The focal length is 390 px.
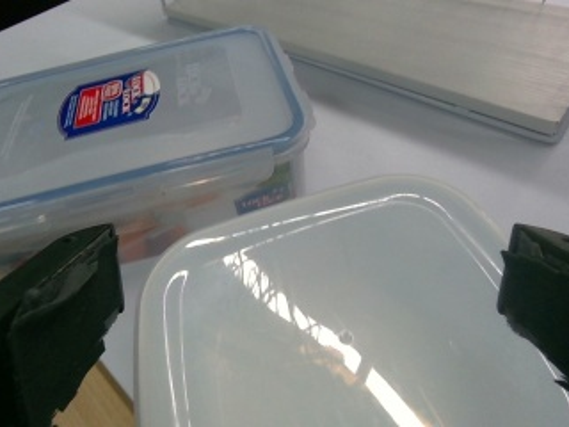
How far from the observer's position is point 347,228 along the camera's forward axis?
0.206 meters

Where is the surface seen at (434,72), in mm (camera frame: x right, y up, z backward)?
(107, 101, -277)

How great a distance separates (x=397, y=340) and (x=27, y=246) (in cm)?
17.4

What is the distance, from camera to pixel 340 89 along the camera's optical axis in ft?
0.994

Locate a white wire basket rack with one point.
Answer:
(431,54)

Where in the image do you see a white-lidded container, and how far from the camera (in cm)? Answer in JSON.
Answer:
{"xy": [344, 310], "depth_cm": 17.9}

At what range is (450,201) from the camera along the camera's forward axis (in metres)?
0.217

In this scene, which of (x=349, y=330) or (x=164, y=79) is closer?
(x=349, y=330)

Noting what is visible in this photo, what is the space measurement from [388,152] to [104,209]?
6.86 inches

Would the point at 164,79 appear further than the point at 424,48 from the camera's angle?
No

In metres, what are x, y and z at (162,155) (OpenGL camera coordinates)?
(-0.054, 0.026, -0.170)

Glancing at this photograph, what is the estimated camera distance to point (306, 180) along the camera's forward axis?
0.806 feet

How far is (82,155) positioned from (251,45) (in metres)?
0.112

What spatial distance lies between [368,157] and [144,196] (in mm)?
146

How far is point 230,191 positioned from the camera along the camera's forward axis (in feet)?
0.599

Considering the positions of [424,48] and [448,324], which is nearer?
[448,324]

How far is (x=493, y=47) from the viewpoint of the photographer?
290 mm

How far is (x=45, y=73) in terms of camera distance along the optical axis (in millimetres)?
230

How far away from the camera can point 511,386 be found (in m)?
0.157
